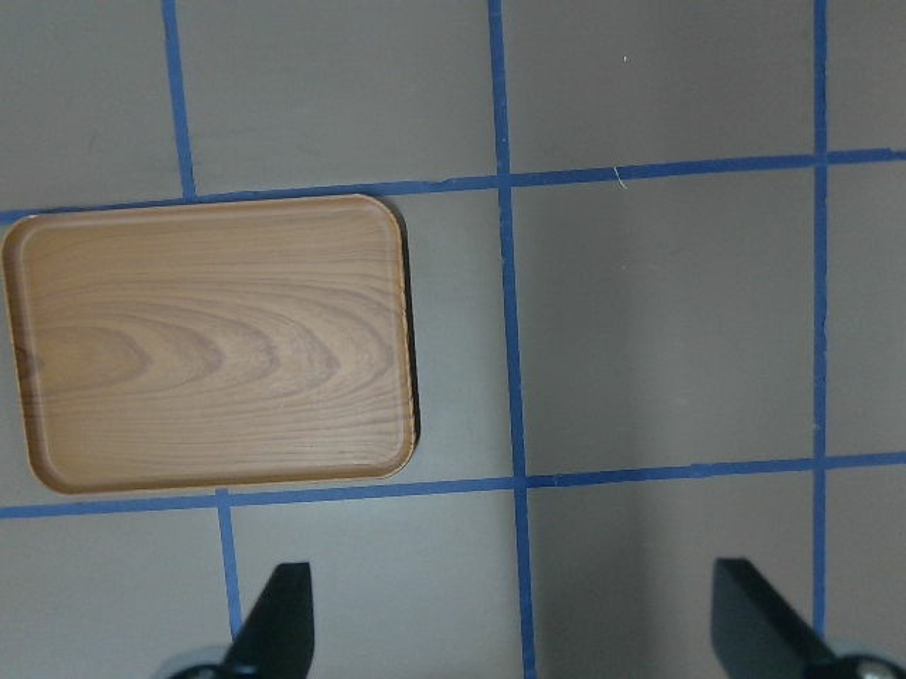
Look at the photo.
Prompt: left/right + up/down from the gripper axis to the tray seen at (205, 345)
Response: To point right at the tray, I need to shift 21.0 cm to the left and 1.6 cm up.

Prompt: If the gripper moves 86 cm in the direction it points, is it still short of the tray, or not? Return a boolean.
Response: False

